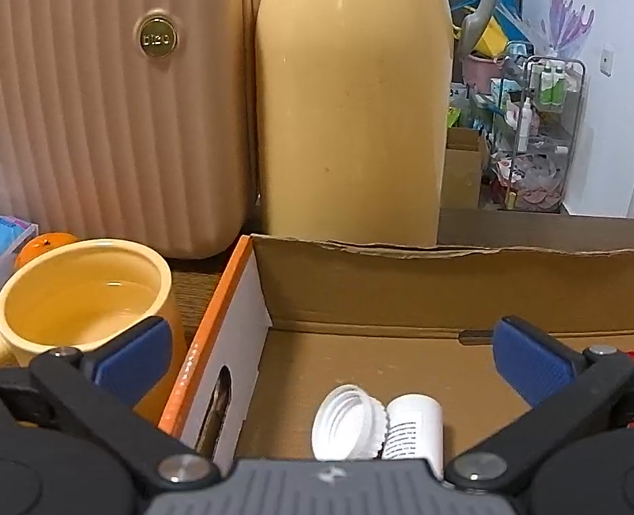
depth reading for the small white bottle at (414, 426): 22.0 cm
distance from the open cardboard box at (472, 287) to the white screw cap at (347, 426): 12.2 cm
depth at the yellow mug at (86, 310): 27.3 cm
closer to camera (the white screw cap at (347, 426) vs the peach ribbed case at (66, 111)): the white screw cap
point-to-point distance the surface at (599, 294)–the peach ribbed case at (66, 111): 38.1 cm
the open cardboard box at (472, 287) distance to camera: 29.6 cm
